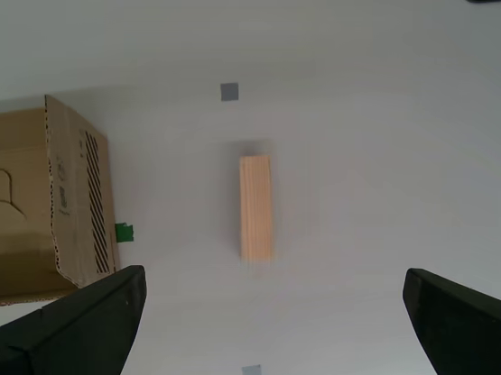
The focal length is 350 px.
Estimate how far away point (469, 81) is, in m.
0.476
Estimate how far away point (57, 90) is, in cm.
48.5
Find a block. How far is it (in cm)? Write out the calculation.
Location: (256, 207)
Edge pixels: (255, 153), (257, 260)
Size in the image = √((257 − 255)² + (260 − 153)²) = 107 px
Real size ≈ 12.5 cm
Depth = focal length × real size / size in the image = 350 × 12.5 / 107 = 40.9 cm
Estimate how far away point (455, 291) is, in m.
0.086
